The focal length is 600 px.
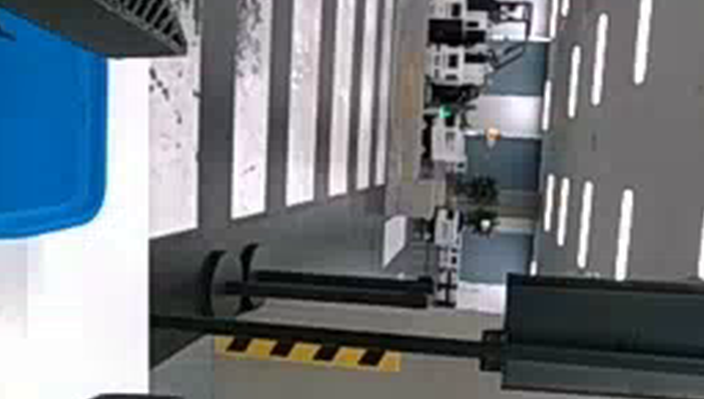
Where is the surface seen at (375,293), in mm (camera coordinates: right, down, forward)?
(102, 391, 2467)

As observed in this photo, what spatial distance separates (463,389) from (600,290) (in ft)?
3.061

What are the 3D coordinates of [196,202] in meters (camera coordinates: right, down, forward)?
(-0.592, 0.013, 2.355)

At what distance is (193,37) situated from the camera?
226.1 centimetres

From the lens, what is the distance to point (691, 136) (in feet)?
14.988

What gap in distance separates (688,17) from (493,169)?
704.4cm

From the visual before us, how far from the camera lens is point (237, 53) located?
2.643m

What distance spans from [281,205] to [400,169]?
400.0 cm

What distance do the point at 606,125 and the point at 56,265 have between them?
8189mm

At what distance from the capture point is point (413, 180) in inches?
290.18

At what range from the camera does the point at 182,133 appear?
2230mm

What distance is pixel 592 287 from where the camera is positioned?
1619 millimetres

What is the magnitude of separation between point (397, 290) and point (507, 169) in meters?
9.686

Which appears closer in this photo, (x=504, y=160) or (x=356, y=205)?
(x=356, y=205)

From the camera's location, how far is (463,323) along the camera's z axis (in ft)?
9.245

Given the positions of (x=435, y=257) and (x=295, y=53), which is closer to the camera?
(x=295, y=53)

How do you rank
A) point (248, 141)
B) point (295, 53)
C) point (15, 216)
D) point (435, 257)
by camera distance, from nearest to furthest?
point (15, 216) → point (248, 141) → point (295, 53) → point (435, 257)

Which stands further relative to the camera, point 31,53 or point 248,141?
point 248,141

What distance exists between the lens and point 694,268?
13.806ft

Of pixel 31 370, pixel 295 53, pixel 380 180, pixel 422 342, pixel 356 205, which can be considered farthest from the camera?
pixel 380 180

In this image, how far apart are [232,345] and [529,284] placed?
1.389 m

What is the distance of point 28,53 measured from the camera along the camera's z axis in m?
0.387

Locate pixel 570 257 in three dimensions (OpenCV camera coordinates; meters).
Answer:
(3.296, 0.870, 8.684)
